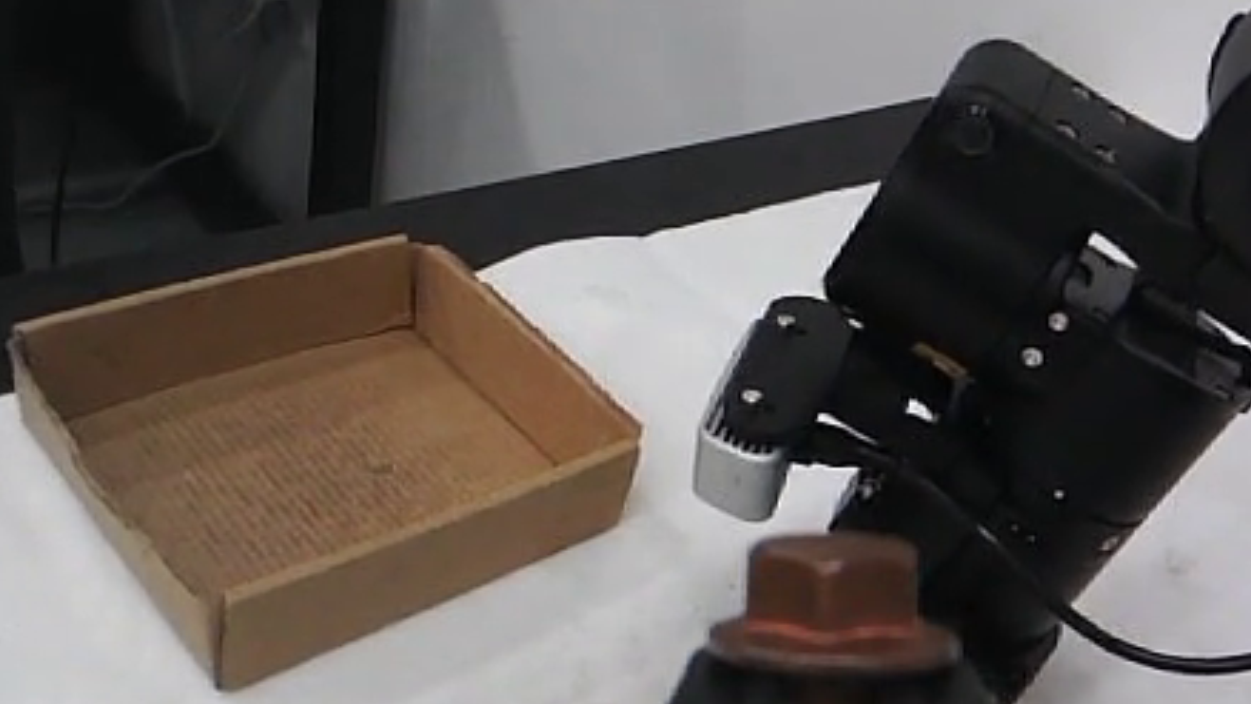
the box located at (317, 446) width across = 16.7cm.
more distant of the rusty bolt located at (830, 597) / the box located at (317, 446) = The box.
